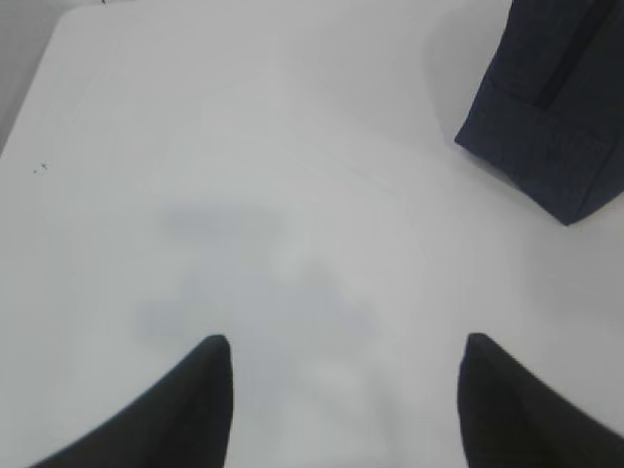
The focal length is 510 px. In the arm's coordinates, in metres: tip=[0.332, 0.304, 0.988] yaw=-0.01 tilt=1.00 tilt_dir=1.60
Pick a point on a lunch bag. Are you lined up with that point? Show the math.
Lunch bag: pixel (560, 99)
Going straight down, the gripper lands: below the picture
Offset right in the picture ≈ 0.143 m
Offset up in the picture ≈ 0.238 m
Picture right, in the arm's axes = (cos(yaw), sin(yaw)) = (cos(-0.01), sin(-0.01)) = (1.000, -0.010)
Picture up, in the arm's axes = (-sin(yaw), cos(yaw)) = (0.010, 1.000)
Move = offset right × picture right + offset up × picture up = 0.143 × (1.000, -0.010) + 0.238 × (0.010, 1.000) = (0.145, 0.237) m
Goal = tip + move = (0.332, 0.304) + (0.145, 0.237) = (0.477, 0.541) m
Distance to move = √(0.145² + 0.237²) = 0.278 m
Lined up (within 0.02 m)? 0.278 ≥ 0.02, so no
